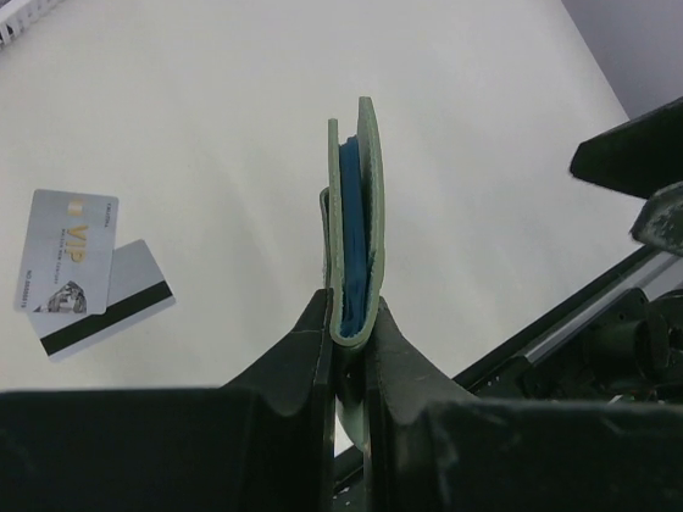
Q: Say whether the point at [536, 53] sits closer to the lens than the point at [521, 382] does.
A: no
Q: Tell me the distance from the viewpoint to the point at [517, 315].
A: 17.8 in or so.
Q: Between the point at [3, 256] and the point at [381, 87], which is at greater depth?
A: It would be the point at [381, 87].
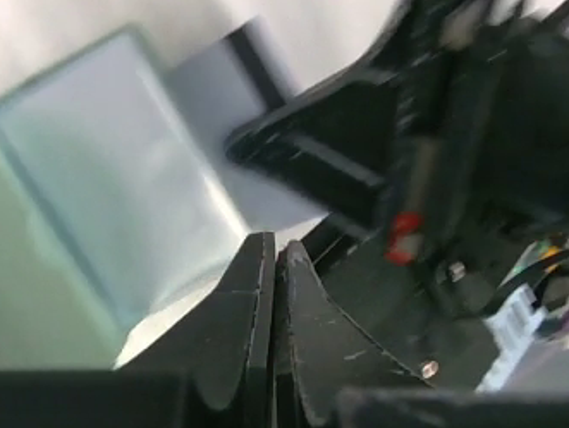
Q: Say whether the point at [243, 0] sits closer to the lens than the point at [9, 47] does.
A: no
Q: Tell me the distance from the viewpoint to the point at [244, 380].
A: 3.0 in or so.
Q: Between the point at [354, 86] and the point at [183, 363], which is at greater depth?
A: It would be the point at [354, 86].
